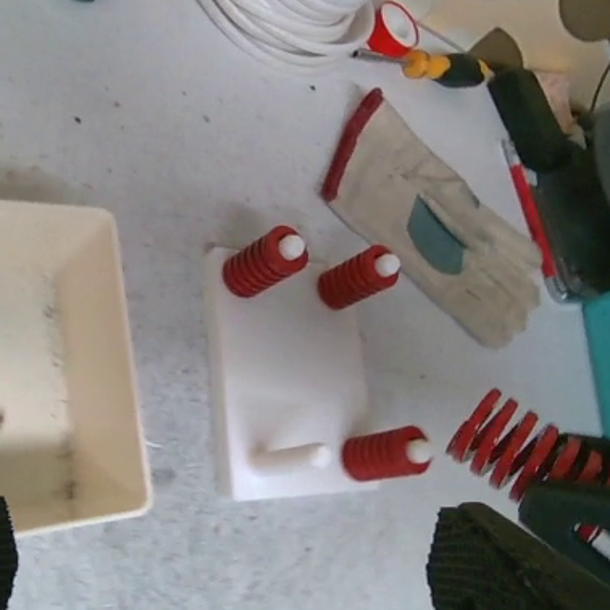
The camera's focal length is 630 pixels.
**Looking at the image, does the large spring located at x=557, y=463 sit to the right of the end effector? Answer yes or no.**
Yes

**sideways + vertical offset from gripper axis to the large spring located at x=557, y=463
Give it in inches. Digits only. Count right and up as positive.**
[4.1, -2.2]

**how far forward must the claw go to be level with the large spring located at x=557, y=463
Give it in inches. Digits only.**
3.5

